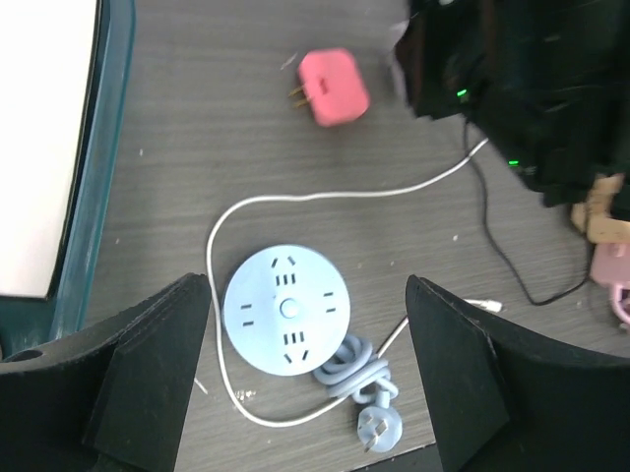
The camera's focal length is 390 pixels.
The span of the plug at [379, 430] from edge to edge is 0.037 m.
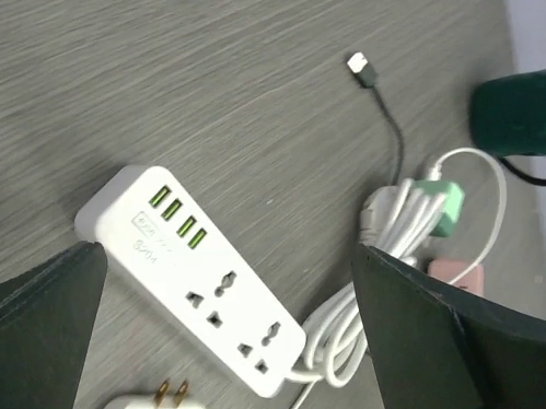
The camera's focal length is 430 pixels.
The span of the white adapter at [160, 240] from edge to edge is 0.049 m.
